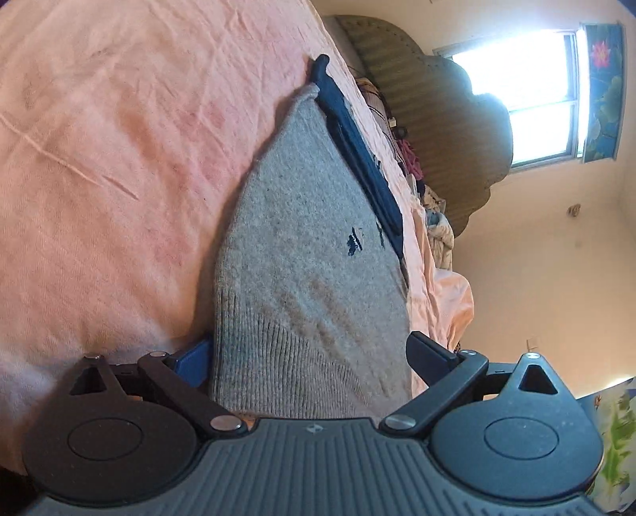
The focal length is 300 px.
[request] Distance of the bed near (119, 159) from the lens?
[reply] The camera is 108 mm from the bed near (119, 159).
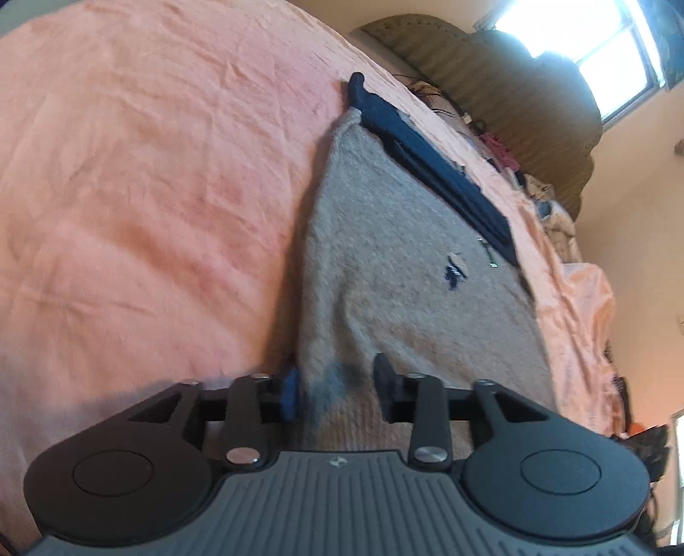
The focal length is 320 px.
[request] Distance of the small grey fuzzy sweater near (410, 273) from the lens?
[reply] The camera is 253 mm from the small grey fuzzy sweater near (410, 273).
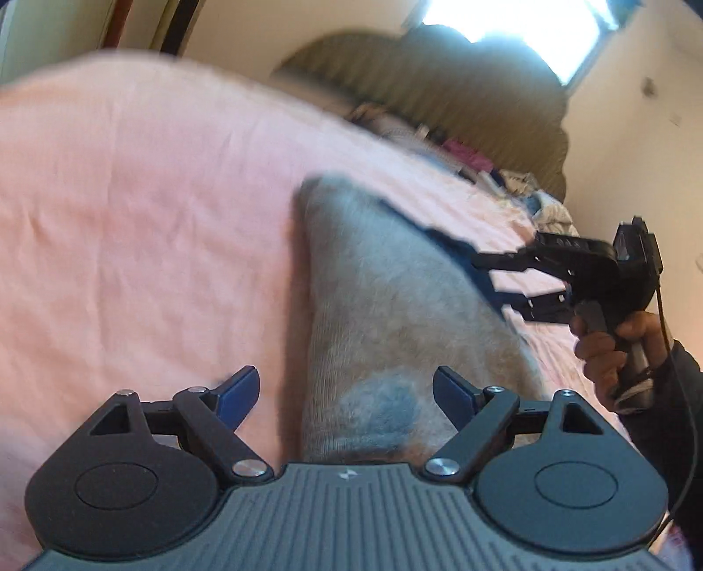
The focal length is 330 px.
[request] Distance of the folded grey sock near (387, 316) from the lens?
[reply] The camera is 186 mm from the folded grey sock near (387, 316).
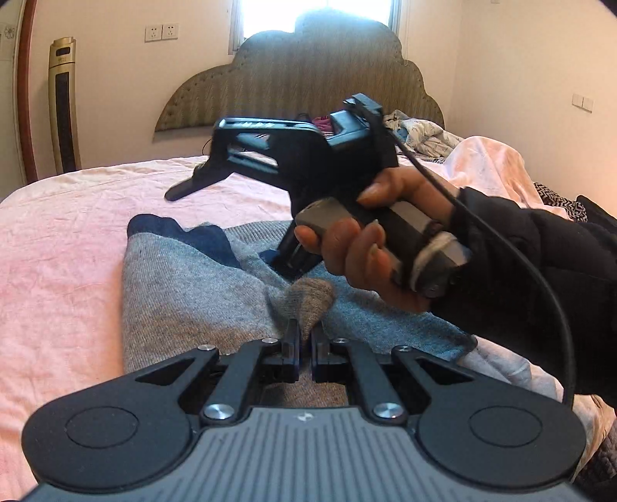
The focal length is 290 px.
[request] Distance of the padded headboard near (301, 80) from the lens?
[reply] The camera is 1387 mm from the padded headboard near (301, 80).
